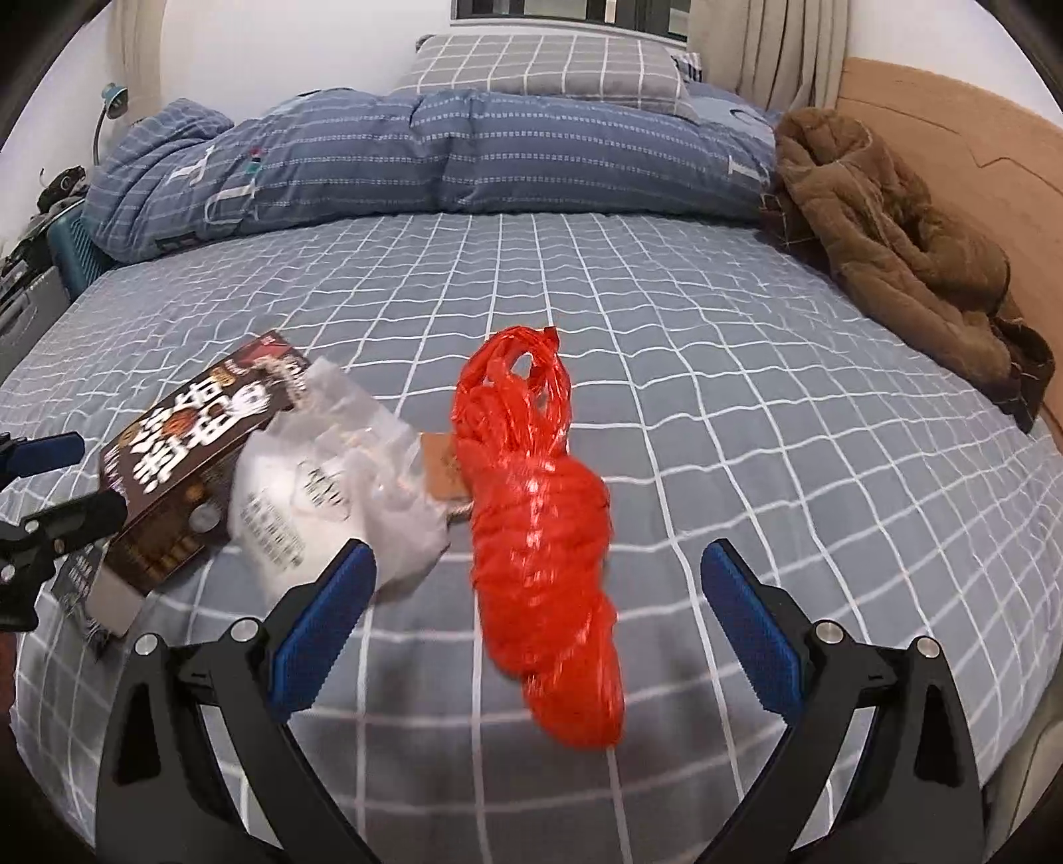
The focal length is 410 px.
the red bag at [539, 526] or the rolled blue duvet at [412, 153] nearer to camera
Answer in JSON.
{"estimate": "red bag"}
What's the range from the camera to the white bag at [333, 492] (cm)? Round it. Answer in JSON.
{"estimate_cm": 15}
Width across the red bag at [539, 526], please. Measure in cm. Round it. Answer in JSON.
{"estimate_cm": 5}
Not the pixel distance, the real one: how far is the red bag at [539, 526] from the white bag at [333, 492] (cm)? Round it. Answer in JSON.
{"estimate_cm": 8}
